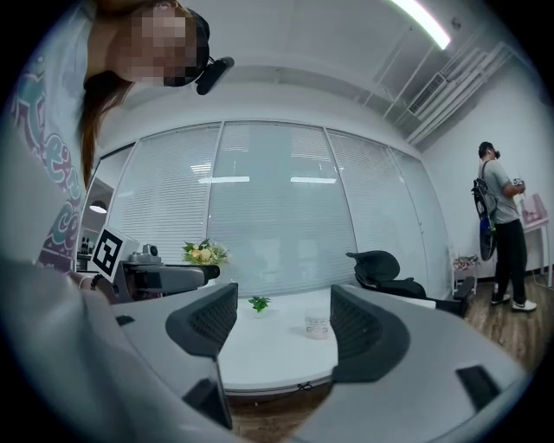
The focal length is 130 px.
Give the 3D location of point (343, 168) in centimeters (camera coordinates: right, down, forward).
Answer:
(62.8, -52.3, 116.0)

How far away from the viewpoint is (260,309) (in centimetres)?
44.4

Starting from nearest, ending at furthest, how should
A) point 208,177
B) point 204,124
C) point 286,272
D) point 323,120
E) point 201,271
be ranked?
point 201,271 → point 286,272 → point 208,177 → point 204,124 → point 323,120

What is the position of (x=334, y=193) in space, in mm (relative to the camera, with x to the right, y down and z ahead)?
(469, -238, 1048)

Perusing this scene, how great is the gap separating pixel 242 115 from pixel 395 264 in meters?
1.800

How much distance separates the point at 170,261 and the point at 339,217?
50.93 inches

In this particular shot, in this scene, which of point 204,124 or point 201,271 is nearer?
point 201,271

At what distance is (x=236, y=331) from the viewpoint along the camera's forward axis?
1.127ft

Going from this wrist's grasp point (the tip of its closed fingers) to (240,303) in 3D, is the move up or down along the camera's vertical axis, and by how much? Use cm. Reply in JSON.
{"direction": "down", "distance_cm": 40.0}

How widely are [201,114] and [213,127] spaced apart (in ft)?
1.110

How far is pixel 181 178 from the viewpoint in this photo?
35.63 inches

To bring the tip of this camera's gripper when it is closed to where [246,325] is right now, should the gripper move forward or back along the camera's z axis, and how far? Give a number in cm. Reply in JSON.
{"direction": "forward", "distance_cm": 28.5}

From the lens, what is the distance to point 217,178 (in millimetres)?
940

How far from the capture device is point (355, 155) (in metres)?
1.262

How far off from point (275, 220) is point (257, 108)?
1.386m

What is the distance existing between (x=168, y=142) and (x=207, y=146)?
518 millimetres

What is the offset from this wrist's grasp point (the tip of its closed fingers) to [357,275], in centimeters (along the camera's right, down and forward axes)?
(44.0, 24.6, 52.1)

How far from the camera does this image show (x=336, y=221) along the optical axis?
974 millimetres

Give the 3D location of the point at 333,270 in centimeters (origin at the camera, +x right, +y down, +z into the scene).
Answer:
(39.1, 35.3, 86.9)

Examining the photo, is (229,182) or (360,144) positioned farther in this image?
(360,144)

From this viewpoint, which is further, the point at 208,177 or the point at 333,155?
the point at 333,155

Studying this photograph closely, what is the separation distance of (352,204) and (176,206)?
4.717 ft

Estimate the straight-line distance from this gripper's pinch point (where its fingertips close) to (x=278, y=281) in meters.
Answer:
0.773

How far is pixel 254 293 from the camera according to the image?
0.761 m

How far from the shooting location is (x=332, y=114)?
1.431 meters

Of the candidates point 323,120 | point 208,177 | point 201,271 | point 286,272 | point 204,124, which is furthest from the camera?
point 323,120

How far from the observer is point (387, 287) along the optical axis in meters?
0.488
